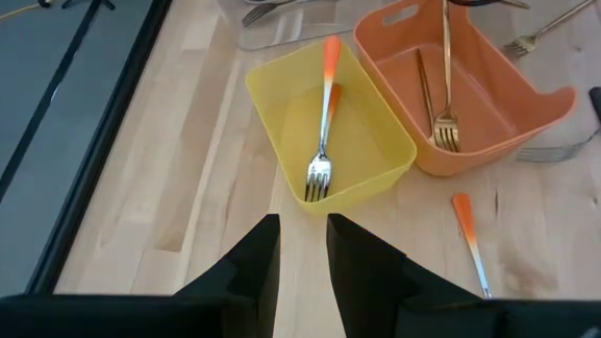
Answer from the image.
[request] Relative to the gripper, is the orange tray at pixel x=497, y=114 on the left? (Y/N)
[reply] N
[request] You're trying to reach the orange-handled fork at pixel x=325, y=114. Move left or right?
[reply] Right, no doubt.
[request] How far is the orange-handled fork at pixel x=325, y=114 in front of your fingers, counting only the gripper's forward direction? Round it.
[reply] Looks like 29 cm.
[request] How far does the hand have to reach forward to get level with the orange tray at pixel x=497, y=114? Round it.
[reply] Still 29 cm.
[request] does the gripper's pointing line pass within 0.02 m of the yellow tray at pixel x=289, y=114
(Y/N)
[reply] N
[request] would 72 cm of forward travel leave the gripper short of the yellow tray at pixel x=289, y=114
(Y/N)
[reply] N
